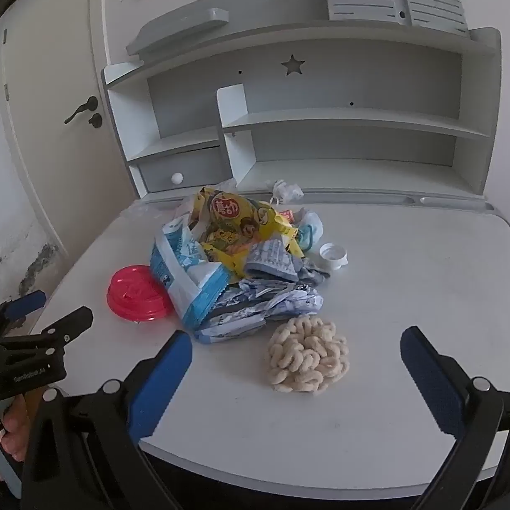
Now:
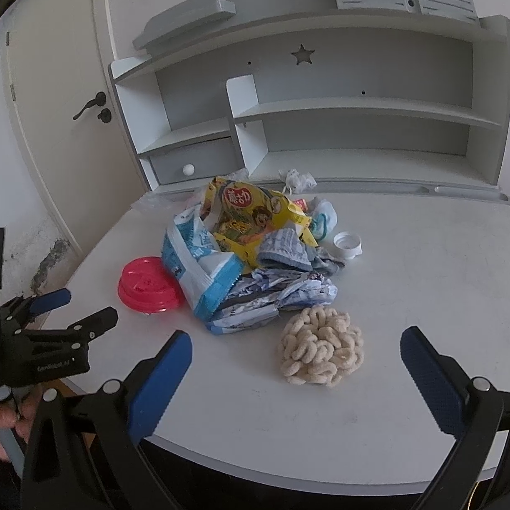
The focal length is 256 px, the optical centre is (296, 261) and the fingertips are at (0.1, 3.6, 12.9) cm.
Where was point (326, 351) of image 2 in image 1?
[313, 360]
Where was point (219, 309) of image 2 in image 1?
[207, 318]
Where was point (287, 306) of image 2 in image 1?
[273, 315]
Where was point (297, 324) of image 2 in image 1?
[283, 333]
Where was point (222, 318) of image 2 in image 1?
[209, 327]
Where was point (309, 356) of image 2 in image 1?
[296, 365]
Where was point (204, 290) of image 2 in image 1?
[192, 299]
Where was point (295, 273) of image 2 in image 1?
[282, 284]
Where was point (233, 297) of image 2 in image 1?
[220, 306]
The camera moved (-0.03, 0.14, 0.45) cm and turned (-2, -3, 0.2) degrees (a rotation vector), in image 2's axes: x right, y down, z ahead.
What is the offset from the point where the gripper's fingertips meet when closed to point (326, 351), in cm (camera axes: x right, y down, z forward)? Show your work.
In image 1: (313, 360)
Lens distortion: small
With the camera's turn undone = (313, 360) rotated by (2, 3, -0.2) degrees = (327, 350)
Shift in x = 327 - 326 = 1 px, too small to triangulate
Depth by eye ≈ 17.6 cm
Right of the camera ≈ 2.2 cm
Down from the camera ≈ 6.5 cm
From the fingertips = (right, down, depth) - fingertips = (2.2, 6.5, 17.6) - (0.1, 3.6, 12.9) = (2.1, 2.9, 4.7) cm
Between the fingers? no
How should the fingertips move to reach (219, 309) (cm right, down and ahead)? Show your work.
In image 1: (207, 318)
Lens distortion: small
With the camera's turn undone = (207, 318) rotated by (2, 3, -0.2) degrees = (223, 308)
Shift in x = 223 - 219 = 4 px, too small to triangulate
Depth by eye ≈ 23.1 cm
Right of the camera ≈ -7.3 cm
Down from the camera ≈ 4.5 cm
From the fingertips = (right, down, depth) - fingertips = (-7.3, 4.5, 23.1) - (0.1, 3.6, 12.9) = (-7.4, 0.9, 10.2) cm
Between the fingers? no
